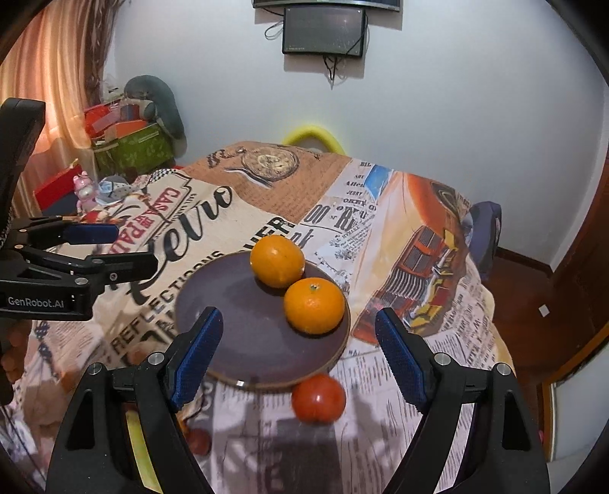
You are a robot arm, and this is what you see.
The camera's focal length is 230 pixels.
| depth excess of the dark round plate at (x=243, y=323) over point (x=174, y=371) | 7.2 inches. |
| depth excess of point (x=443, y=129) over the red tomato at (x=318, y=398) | 29.8 inches. |
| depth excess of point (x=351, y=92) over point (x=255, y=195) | 20.4 inches. |
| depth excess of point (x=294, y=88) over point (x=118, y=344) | 32.1 inches. |
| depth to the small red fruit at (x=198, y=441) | 5.3 inches. |
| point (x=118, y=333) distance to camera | 8.4 inches. |
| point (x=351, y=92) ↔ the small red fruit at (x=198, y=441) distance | 51.6 inches. |
